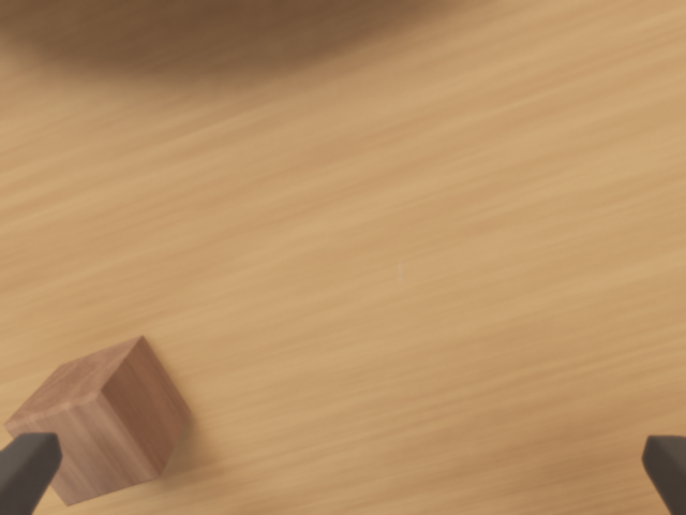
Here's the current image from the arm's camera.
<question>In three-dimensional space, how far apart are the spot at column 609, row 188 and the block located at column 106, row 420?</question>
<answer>117 mm</answer>
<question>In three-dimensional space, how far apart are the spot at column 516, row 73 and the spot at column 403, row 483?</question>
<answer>108 mm</answer>
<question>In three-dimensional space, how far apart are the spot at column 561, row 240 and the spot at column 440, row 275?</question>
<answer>28 mm</answer>
